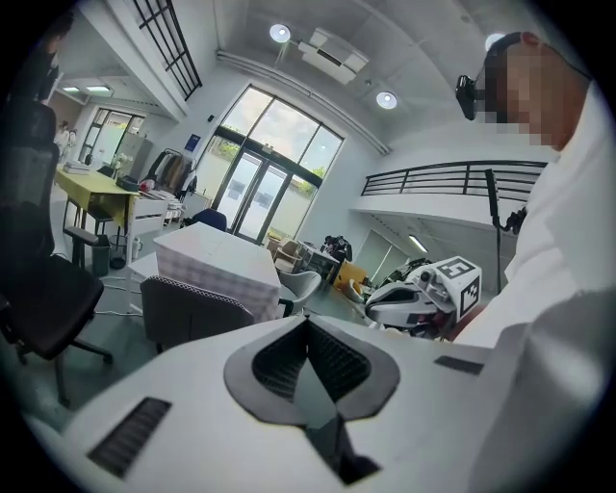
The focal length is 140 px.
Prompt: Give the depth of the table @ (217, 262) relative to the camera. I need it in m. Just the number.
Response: 0.661

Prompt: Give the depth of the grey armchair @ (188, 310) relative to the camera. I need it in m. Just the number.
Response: 0.336

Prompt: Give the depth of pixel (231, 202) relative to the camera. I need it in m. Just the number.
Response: 3.748

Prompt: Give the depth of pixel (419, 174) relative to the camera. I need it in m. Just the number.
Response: 2.697

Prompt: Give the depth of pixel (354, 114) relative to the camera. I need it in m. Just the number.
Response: 3.484

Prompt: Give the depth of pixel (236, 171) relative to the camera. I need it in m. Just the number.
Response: 3.587

